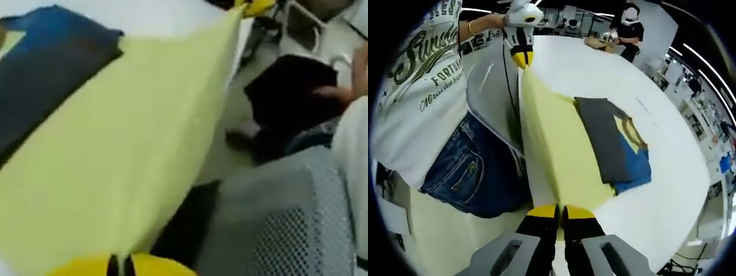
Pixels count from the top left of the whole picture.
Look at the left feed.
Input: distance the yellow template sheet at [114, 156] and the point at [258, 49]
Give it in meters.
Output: 1.854 meters.
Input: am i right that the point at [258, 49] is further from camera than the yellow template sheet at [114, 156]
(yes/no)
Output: Yes.
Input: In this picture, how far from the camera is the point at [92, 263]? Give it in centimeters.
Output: 9.9 centimeters.
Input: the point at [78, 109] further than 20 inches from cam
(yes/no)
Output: No.
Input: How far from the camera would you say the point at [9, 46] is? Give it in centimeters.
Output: 32.5 centimeters.
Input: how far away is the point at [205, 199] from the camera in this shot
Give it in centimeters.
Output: 28.4 centimeters.
